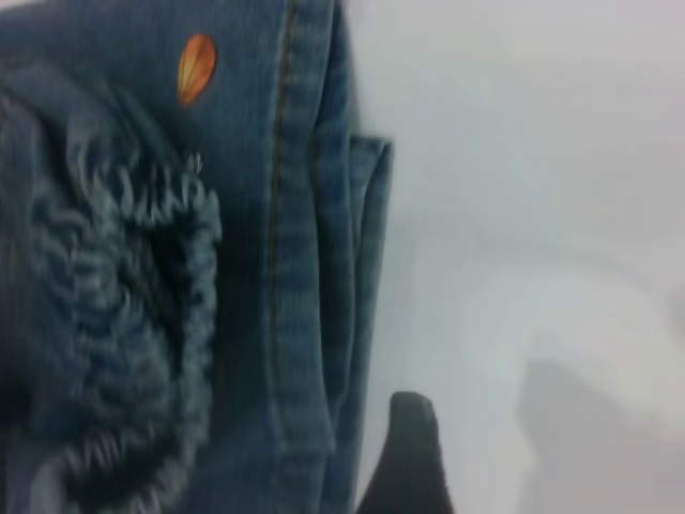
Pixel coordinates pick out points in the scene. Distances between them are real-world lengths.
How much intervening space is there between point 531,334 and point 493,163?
0.063 metres

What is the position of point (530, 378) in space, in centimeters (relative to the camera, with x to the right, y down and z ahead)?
(6.5, 3.9, 22.0)

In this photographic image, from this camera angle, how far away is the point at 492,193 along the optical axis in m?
0.235

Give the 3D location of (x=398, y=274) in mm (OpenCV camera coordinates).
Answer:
(23, 4, 242)

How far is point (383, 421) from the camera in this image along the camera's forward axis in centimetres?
23.4

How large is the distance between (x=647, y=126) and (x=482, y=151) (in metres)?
0.054

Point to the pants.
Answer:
[322,269]

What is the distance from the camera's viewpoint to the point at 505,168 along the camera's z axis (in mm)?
235

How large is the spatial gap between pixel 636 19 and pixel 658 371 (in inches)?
4.72

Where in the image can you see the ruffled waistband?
(130, 322)

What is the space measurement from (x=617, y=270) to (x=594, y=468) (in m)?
0.064

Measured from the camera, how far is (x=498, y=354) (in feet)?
0.738

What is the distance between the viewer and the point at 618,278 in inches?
8.46

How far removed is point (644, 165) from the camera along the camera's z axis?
0.714 ft

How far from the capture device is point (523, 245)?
22.8 centimetres

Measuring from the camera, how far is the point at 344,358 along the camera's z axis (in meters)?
0.231
